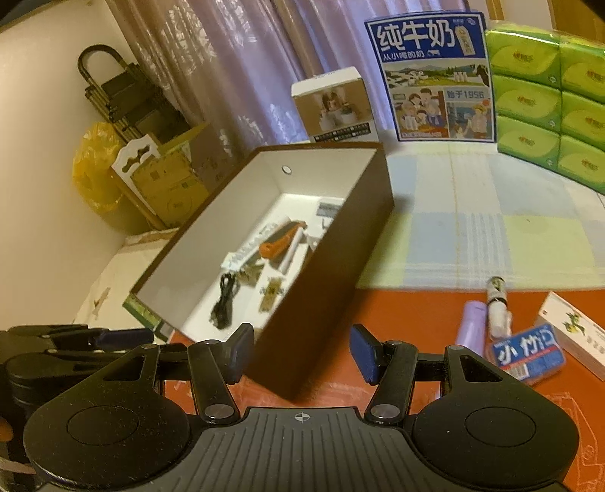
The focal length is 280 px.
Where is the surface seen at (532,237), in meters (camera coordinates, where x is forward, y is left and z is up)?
(0.302, -0.324, 0.035)

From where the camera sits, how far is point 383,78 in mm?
456

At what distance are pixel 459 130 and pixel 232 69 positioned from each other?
1.375m

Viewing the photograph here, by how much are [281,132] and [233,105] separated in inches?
13.84

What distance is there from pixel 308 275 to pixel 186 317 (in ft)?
0.896

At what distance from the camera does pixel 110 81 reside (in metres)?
1.180

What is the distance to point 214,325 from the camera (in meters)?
0.397

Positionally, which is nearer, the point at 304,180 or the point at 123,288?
the point at 304,180

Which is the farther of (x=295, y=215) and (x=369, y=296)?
(x=295, y=215)

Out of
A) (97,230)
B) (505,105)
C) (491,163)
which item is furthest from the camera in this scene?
(97,230)

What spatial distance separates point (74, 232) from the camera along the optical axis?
3.859ft

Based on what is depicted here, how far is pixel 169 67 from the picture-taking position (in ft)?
4.371

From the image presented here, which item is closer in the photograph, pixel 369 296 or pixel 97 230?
pixel 369 296

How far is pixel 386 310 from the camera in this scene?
0.332 metres

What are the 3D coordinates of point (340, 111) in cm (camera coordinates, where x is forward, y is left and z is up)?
(46.6, -6.7, 27.5)

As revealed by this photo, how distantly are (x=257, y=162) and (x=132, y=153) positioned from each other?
1.145m

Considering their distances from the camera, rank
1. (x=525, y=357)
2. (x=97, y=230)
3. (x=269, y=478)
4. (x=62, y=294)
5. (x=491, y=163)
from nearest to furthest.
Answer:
(x=269, y=478) → (x=525, y=357) → (x=491, y=163) → (x=62, y=294) → (x=97, y=230)

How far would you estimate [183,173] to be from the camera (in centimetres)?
107.5

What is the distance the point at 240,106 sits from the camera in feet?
4.952

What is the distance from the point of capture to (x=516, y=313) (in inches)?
10.12

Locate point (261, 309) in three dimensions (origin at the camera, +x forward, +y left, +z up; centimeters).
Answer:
(35.2, 5.4, -6.0)

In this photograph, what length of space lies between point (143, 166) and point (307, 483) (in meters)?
1.449

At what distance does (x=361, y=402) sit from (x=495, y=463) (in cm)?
26.2
